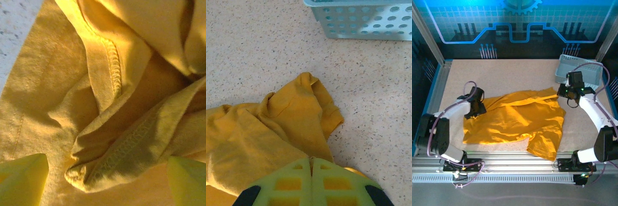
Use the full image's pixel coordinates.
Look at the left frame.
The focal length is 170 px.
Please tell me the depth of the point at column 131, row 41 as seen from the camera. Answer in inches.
Roughly 3.8 in from the viewpoint.
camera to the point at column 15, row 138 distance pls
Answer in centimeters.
Close to 12.5 cm.
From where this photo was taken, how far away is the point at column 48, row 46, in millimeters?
117 mm from the camera.
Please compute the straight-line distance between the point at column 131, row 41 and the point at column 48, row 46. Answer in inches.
roughly 2.3 in
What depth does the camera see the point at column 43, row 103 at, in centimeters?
12.2 cm or so.
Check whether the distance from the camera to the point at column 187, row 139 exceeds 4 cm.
yes
